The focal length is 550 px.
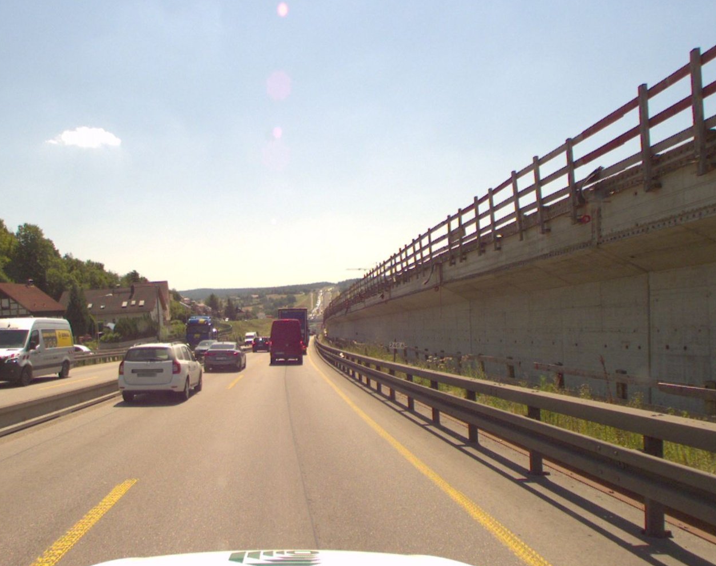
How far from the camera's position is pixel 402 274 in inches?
1072

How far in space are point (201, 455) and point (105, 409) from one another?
629 centimetres

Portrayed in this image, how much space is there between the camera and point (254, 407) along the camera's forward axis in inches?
491

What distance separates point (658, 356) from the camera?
11695 mm

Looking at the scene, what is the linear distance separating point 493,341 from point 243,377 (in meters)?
9.58

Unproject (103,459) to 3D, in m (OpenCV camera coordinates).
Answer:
(-3.37, 2.28, 6.68)

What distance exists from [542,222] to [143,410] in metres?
9.98

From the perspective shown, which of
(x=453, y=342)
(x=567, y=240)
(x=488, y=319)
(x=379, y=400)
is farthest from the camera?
(x=453, y=342)

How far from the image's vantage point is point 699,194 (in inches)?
363

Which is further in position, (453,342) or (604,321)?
(453,342)

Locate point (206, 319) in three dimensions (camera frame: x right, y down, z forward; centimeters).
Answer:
(-1690, 393, 5876)

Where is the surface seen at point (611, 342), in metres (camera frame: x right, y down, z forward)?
(5.37, 1.36, 13.16)

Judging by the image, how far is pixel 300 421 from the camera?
33.8 ft

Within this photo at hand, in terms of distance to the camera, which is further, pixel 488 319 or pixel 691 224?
pixel 488 319

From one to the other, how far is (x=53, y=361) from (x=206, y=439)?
16020 millimetres

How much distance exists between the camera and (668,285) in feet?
37.4

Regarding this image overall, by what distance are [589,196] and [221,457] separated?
8.88 metres

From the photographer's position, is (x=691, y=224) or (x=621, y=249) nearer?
(x=691, y=224)

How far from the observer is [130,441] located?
805 centimetres

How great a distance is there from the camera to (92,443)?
769 centimetres

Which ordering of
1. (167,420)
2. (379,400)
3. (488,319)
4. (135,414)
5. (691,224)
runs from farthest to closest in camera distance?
(488,319) > (379,400) > (135,414) > (167,420) > (691,224)

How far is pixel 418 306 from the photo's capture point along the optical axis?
29.0m

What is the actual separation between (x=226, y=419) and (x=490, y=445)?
496cm
